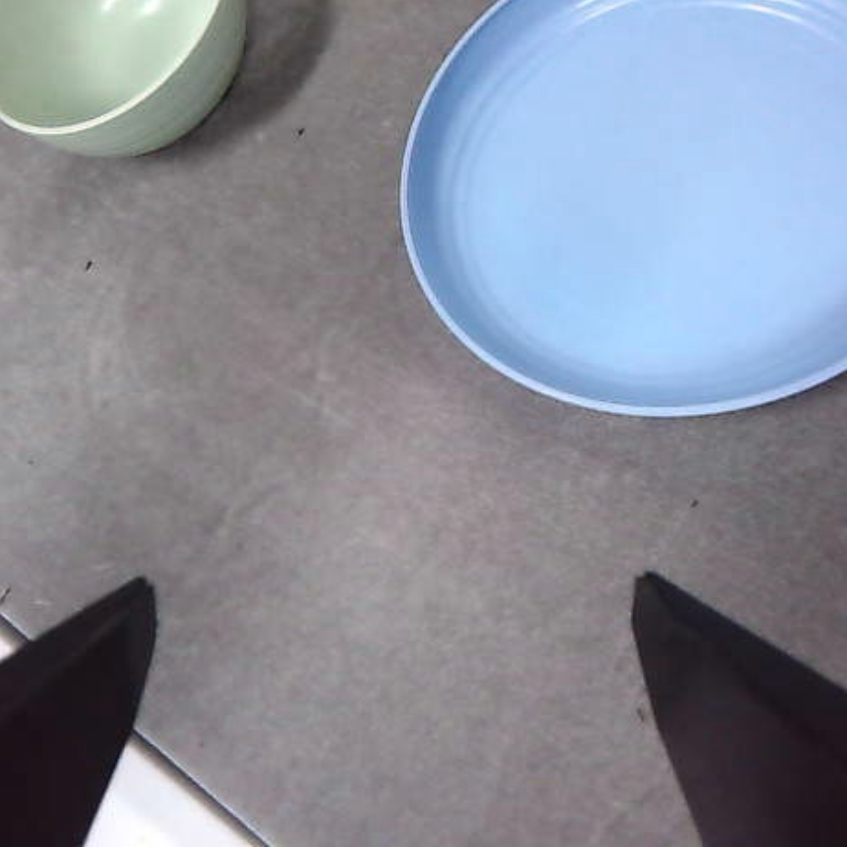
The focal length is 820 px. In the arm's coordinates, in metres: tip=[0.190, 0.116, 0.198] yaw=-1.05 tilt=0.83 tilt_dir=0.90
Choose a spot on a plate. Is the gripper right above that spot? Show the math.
Plate: pixel (686, 176)
Where the gripper would land: (585, 680)
Offset right in the image ≈ 0.052 m
Offset up in the image ≈ 0.179 m
Image right, in the arm's axes = (cos(yaw), sin(yaw)) = (cos(-1.05), sin(-1.05)) = (0.498, -0.867)
Image up, in the arm's axes = (-sin(yaw), cos(yaw)) = (0.867, 0.498)
Move = offset right × image right + offset up × image up = 0.052 × (0.498, -0.867) + 0.179 × (0.867, 0.498) = (0.181, 0.044) m
Goal = tip + move = (0.190, 0.116) + (0.181, 0.044) = (0.371, 0.160) m
Length of the move = √(0.181² + 0.044²) = 0.186 m
Lined up (within 0.02 m)? 0.186 ≥ 0.02, so no
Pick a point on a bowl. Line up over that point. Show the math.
Bowl: pixel (114, 54)
Where the gripper would land: (585, 680)
Offset right in the image ≈ -0.221 m
Offset up in the image ≈ 0.317 m
Image right, in the arm's axes = (cos(yaw), sin(yaw)) = (cos(-1.05), sin(-1.05)) = (0.498, -0.867)
Image up, in the arm's axes = (-sin(yaw), cos(yaw)) = (0.867, 0.498)
Move = offset right × image right + offset up × image up = -0.221 × (0.498, -0.867) + 0.317 × (0.867, 0.498) = (0.165, 0.349) m
Goal = tip + move = (0.190, 0.116) + (0.165, 0.349) = (0.355, 0.465) m
Length of the move = √(0.165² + 0.349²) = 0.386 m
Lined up to begin with (within 0.02 m)? 0.386 ≥ 0.02, so no
